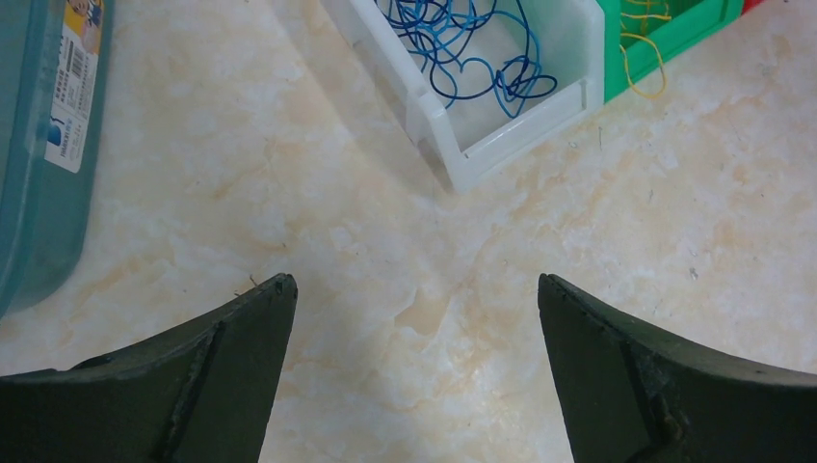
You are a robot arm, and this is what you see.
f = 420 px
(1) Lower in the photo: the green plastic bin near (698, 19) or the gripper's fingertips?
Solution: The gripper's fingertips are lower in the photo.
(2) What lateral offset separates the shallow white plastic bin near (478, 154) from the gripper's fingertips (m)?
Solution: From here, 0.04 m right.
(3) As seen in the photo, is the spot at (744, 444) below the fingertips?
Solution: Yes.
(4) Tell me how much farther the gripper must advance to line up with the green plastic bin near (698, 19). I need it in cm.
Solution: Around 21 cm forward.
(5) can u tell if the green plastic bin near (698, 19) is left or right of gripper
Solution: That's right.
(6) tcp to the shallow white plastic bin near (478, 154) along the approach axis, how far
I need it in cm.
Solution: 13 cm in the pointing direction.
